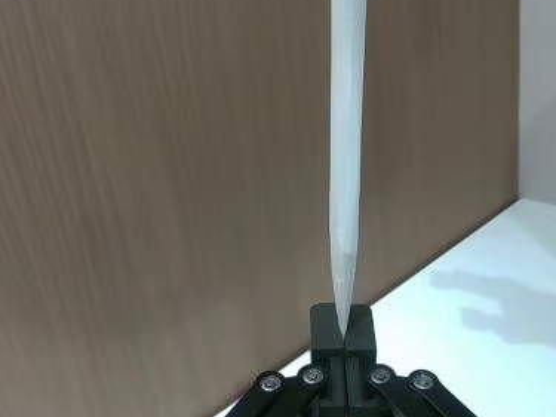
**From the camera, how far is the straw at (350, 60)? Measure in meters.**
approximately 0.145 m

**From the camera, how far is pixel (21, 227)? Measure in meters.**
approximately 0.366 m

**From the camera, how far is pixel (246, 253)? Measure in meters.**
approximately 0.493 m

